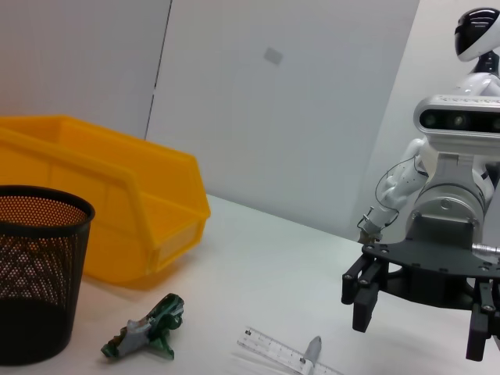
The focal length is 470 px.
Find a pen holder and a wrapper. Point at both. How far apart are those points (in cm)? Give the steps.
Pen holder: pixel (35, 282), depth ≈ 32.2 cm
Wrapper: pixel (144, 338), depth ≈ 37.7 cm
Difference across the image ≈ 8.2 cm
Depth difference = 37.7 − 32.2 = 5.5 cm
Distance = √(difference across the image² + depth difference²) = √(8.2² + 5.5²) = 9.9 cm
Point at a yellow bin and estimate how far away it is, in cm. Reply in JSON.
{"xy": [118, 211], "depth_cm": 44.8}
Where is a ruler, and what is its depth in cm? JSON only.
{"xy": [278, 351], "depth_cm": 42.3}
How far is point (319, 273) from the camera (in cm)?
64.1
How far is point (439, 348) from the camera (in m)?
0.517
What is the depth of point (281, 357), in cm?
41.6
